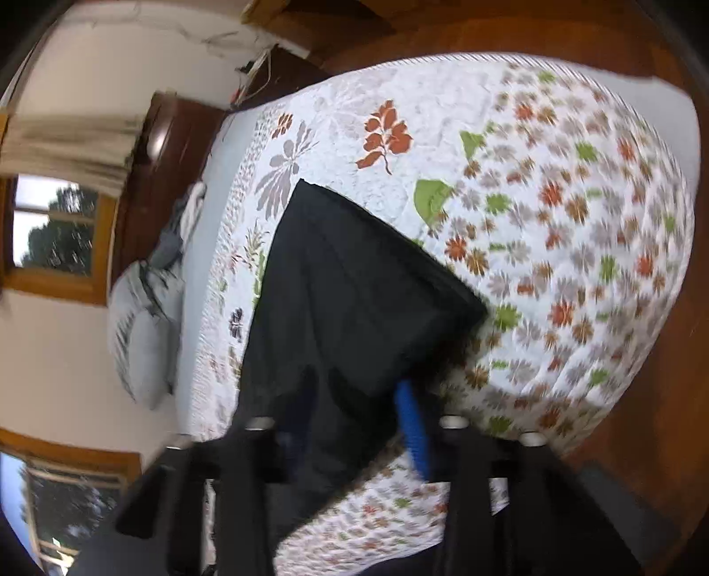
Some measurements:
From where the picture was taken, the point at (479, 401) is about 12.9 centimetres away.
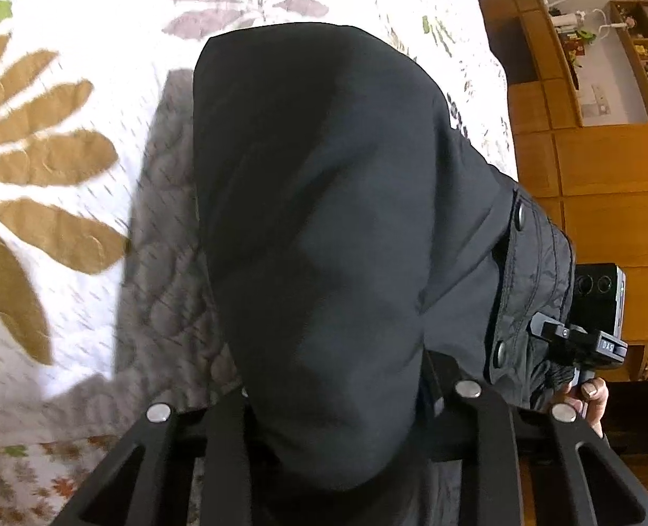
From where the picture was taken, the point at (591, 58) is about 137.8 centimetres away.
